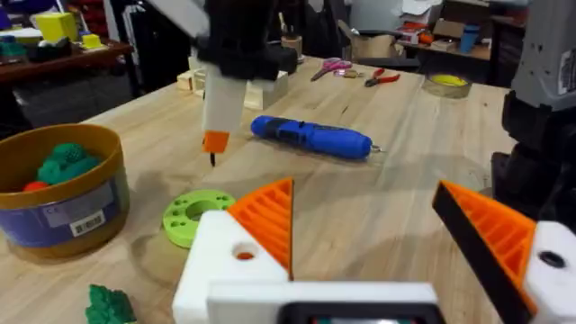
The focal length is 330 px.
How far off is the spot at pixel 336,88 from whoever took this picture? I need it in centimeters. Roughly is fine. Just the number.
80

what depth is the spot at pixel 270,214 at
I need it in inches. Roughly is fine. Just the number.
6

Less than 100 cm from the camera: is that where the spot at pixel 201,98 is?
yes

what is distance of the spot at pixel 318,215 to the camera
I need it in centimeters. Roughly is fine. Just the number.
42

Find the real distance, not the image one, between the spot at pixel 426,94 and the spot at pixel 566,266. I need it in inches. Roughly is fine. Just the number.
28

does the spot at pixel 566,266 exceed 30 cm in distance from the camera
no

